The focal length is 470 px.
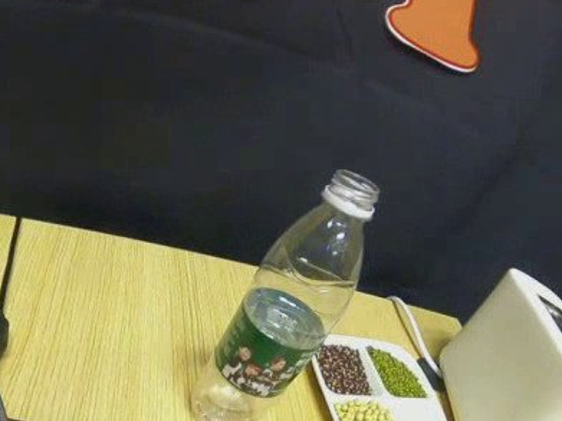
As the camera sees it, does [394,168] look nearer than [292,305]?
No

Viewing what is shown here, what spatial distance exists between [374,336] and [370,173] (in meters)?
0.248

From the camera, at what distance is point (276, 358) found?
11.72 inches

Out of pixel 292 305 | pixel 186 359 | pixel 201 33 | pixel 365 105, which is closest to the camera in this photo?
pixel 292 305

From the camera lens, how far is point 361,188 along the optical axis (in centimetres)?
27.5

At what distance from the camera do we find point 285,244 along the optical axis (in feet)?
0.985

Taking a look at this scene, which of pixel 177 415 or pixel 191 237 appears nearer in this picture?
pixel 177 415

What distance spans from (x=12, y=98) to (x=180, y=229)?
0.953 feet

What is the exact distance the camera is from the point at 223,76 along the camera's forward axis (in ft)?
1.783

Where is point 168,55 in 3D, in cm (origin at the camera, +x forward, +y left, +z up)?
(51.0, 10.9, 20.7)

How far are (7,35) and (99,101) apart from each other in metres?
0.141

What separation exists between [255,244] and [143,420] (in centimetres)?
38.1

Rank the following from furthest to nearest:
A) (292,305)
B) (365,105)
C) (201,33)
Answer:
1. (365,105)
2. (201,33)
3. (292,305)

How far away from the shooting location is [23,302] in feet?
1.134

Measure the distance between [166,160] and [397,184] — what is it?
13.43 inches

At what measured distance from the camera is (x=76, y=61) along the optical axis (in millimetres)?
476

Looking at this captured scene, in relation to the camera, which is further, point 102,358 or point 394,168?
point 394,168

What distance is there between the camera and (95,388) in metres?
0.305

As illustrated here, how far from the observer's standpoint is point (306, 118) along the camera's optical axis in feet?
1.976

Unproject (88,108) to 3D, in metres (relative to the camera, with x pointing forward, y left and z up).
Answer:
(0.507, 0.214, 0.144)

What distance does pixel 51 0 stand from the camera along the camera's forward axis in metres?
0.435

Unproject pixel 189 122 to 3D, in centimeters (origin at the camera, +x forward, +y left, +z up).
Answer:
(55.7, 10.4, 12.1)

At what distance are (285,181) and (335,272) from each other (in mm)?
358
